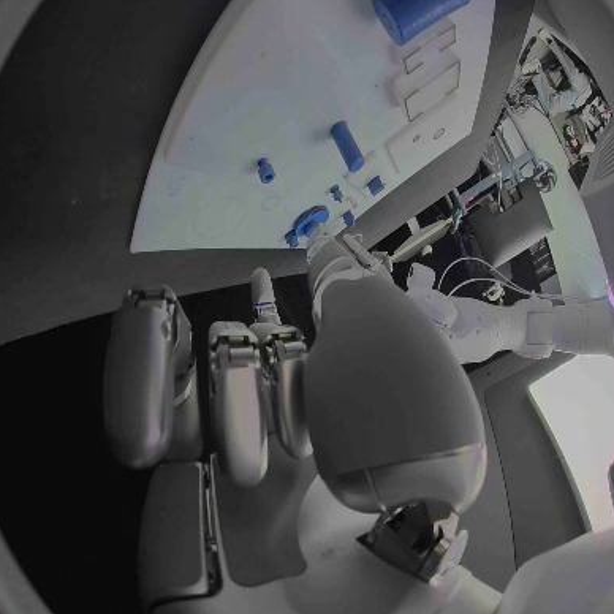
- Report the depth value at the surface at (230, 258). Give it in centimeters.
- 32.7 centimeters
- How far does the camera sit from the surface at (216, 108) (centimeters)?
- 10.1 centimeters
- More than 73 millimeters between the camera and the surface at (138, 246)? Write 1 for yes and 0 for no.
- 1
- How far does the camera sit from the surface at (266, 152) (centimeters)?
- 15.5 centimeters
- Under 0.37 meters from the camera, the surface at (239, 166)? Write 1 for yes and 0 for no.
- 1
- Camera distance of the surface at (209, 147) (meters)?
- 0.123 meters
